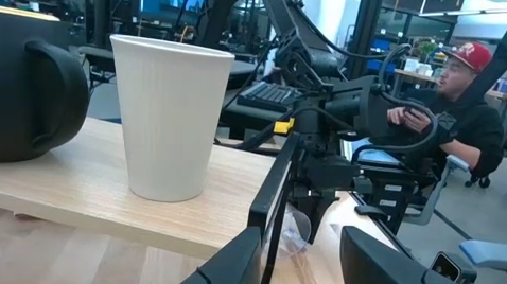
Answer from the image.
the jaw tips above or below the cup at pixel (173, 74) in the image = Below.
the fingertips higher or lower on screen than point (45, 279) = Higher.
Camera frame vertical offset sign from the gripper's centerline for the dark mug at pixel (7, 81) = Up.
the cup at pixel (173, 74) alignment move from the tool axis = Left by 2.7 inches and up by 1.9 inches.
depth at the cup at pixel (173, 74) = 8.1 inches.
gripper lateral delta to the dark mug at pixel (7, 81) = Left by 7.2 inches.
